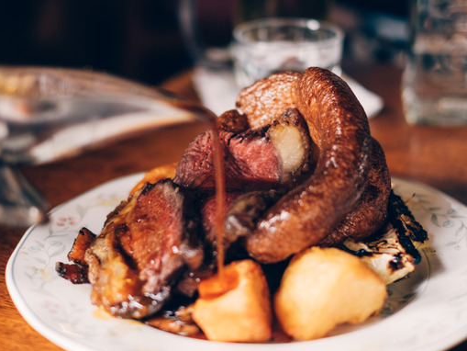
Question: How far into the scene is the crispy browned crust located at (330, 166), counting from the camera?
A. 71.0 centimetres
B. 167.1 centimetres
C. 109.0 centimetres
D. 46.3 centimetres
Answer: D. 46.3 centimetres

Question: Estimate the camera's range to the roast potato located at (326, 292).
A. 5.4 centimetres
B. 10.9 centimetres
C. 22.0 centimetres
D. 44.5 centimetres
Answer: D. 44.5 centimetres

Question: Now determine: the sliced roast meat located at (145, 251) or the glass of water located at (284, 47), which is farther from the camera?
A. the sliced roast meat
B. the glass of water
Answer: B. the glass of water

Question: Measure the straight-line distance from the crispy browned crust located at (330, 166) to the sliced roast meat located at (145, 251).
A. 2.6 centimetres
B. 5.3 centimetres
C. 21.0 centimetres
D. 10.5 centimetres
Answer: D. 10.5 centimetres

